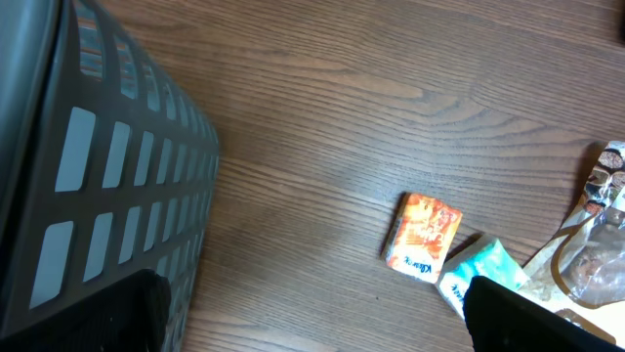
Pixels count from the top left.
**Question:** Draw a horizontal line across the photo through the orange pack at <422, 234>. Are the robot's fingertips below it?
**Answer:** yes

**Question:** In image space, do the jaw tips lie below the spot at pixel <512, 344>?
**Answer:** no

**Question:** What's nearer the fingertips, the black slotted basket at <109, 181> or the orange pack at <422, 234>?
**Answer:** black slotted basket

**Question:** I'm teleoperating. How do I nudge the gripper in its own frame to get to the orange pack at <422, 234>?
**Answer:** right: 0.104 m / down: 0.111 m / forward: 0.179 m

